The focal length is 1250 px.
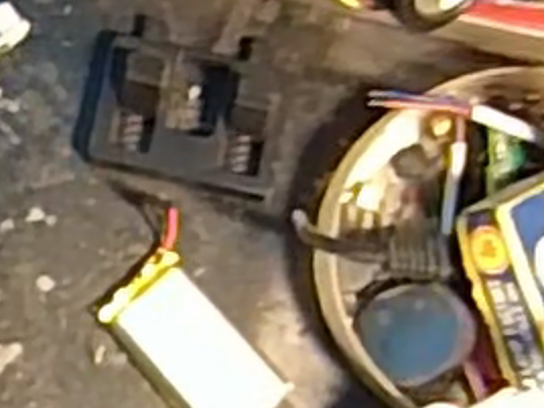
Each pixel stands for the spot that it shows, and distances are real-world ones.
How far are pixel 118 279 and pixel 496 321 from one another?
13.2 centimetres

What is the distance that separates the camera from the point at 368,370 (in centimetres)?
43.3

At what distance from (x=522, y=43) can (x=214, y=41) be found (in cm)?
11.4

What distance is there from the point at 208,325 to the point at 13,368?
7.1cm

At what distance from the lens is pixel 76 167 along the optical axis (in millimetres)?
457

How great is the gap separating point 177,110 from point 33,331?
10.0cm

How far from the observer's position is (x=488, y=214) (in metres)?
0.422

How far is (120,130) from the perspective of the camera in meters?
0.453

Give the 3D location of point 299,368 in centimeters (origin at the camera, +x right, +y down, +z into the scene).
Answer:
(0.9, 5.9, 45.7)

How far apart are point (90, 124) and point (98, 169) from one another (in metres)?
0.017

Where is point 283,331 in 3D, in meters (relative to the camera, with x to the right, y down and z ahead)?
(0.004, 0.046, 0.459)

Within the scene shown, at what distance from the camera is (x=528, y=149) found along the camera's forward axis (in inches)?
17.97

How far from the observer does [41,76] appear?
1.511 ft

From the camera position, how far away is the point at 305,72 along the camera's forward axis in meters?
0.477

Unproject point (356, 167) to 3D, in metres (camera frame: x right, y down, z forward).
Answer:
(0.030, -0.013, 0.462)

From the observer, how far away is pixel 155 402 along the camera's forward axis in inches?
17.54

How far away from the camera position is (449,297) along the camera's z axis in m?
0.443

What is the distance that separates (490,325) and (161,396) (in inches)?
4.55
